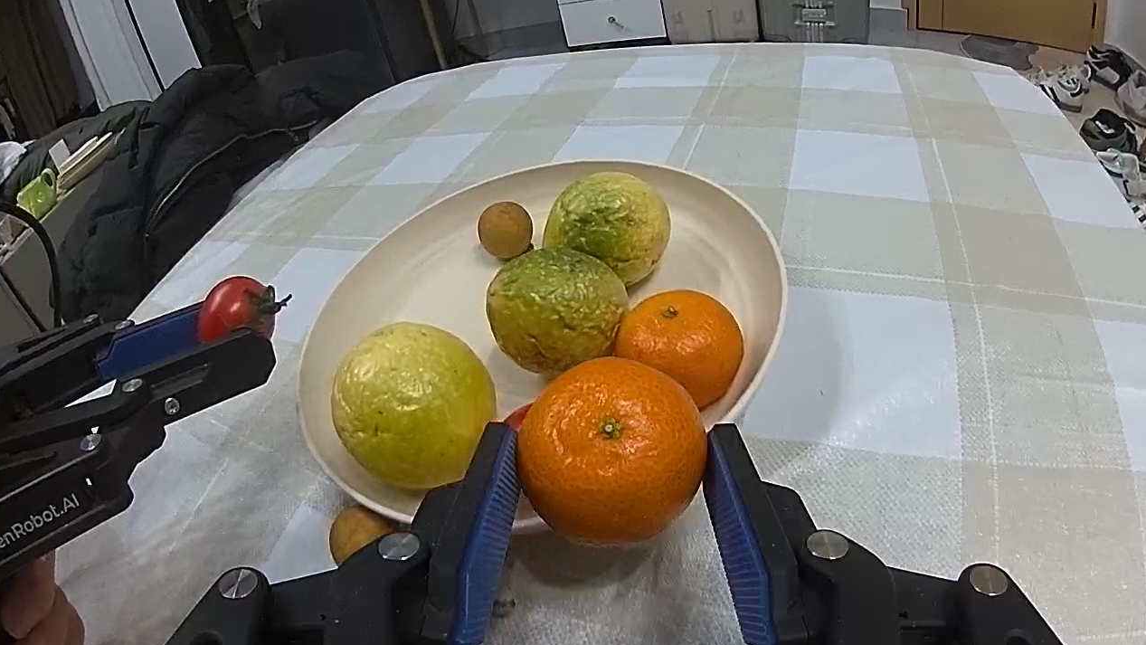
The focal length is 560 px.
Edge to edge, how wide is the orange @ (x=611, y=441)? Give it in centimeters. 4.1 cm.
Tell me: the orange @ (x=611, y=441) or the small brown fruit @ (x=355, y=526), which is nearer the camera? The orange.
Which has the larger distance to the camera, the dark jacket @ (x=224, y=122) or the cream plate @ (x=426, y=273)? The dark jacket.
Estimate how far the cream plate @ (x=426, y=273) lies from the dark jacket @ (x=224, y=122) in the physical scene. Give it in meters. 0.737 m.
